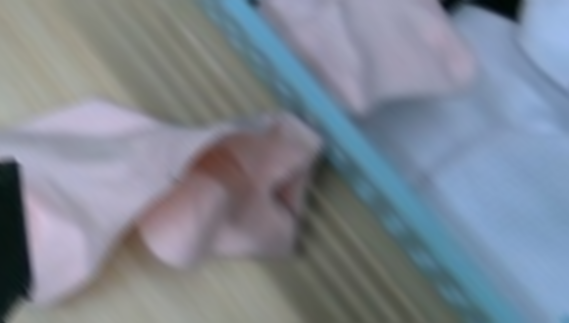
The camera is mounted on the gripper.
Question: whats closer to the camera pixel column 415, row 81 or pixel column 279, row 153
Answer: pixel column 415, row 81

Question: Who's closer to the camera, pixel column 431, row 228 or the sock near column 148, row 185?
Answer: pixel column 431, row 228

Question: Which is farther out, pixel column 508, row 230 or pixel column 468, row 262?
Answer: pixel column 508, row 230

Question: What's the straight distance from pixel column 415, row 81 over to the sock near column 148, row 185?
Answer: 10.1 cm

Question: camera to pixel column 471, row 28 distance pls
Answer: 23.2 cm

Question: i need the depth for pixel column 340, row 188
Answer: 23.2 cm

